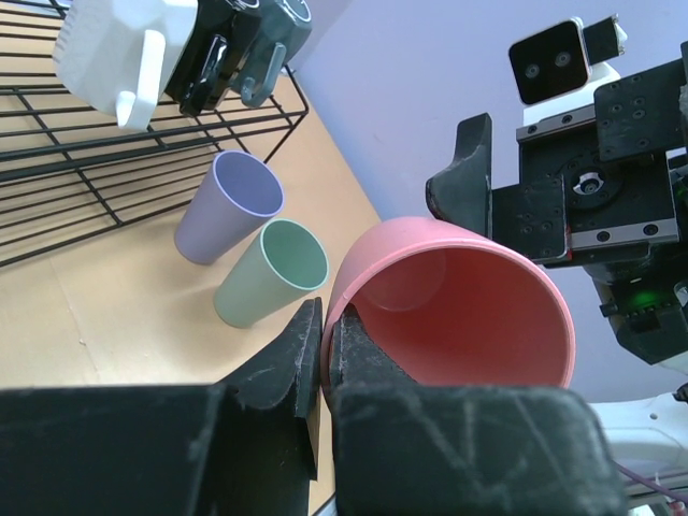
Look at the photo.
### If a tool must reach the green cup at pixel (292, 266) from the side facing the pink cup at pixel (462, 311), is that left or right, from the camera's view?
a. left
b. right
b. right

### Suppose scene points in front of the lens get negative z values. Which object's z is the minimum of the two, the pink cup at pixel (462, 311) or the green cup at pixel (292, 266)?
a. the pink cup
b. the green cup
b. the green cup

### Suppose the picture is spun 180°: on which side of the pink cup at pixel (462, 311) does the green cup at pixel (292, 266) land, right or left?
a. left
b. right
b. right

### If the camera panned right, would the rack at pixel (80, 177)'s distance from the centre of the view grow?
a. yes
b. no
a. yes

